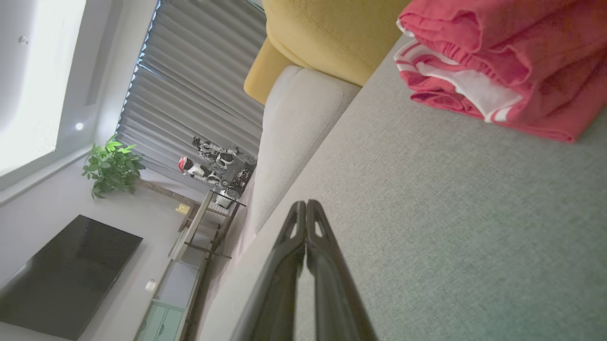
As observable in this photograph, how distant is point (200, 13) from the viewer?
9.946ft

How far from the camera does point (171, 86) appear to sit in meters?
3.416

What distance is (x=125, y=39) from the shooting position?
3065 mm

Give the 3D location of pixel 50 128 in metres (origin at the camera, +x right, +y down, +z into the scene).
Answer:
(-2.807, -0.685, 2.465)

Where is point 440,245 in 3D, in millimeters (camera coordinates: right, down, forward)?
(96, 39, 162)

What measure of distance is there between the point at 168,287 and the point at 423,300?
2720 millimetres

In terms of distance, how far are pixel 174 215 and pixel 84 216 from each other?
3.439ft

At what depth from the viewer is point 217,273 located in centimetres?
249.6

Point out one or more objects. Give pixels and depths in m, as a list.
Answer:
- leafy green plant (111, 167): 3.030 m
- dark television screen (66, 274): 2.071 m

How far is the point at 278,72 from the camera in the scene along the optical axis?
2650 mm

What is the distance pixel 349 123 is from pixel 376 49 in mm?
239

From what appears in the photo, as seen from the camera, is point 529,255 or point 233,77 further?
point 233,77

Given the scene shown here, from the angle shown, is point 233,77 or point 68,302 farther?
point 233,77

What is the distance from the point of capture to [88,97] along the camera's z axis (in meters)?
3.070

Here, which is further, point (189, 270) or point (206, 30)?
point (206, 30)

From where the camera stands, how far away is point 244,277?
47.4 centimetres

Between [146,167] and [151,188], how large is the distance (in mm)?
689

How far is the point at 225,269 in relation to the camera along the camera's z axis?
2289 millimetres
